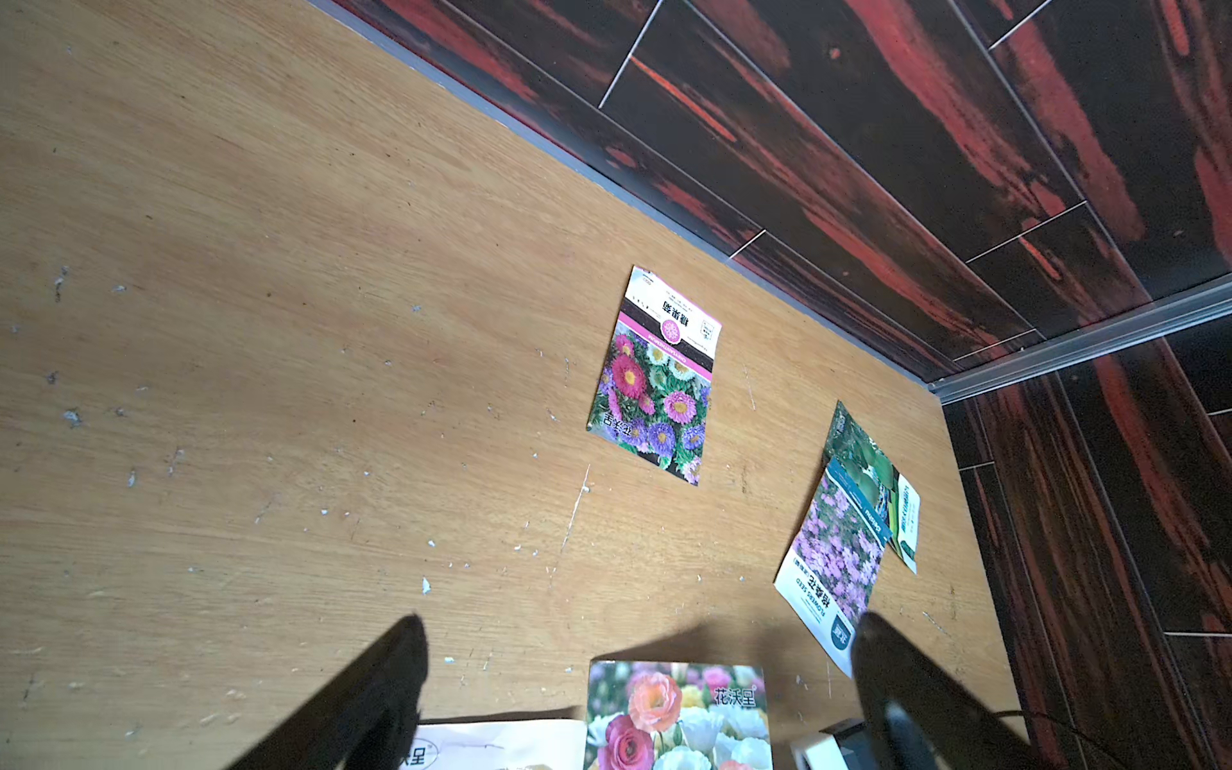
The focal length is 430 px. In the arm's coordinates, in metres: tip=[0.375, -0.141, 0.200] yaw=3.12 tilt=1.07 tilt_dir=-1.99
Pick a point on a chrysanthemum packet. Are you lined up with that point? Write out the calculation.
Chrysanthemum packet: at (652, 399)
Where the gripper would land, going straight down: (429, 630)
Offset right in the image ≈ 0.149 m
Offset up in the image ≈ 0.167 m
Image right, in the arm's axes = (cos(yaw), sin(yaw)) = (cos(3.12), sin(3.12)) = (-1.000, 0.022)
Image up, in the arm's axes = (-sin(yaw), cos(yaw)) = (-0.022, -1.000)
Move = offset right × image right + offset up × image up = 0.149 × (-1.000, 0.022) + 0.167 × (-0.022, -1.000) = (-0.153, -0.164) m
New position = tip + move = (0.375, -0.141) + (-0.153, -0.164) = (0.222, -0.305) m
Distance to move = √((-0.153)² + (-0.164)²) = 0.224 m
Lined up (within 0.02 m)? 0.224 ≥ 0.02, so no
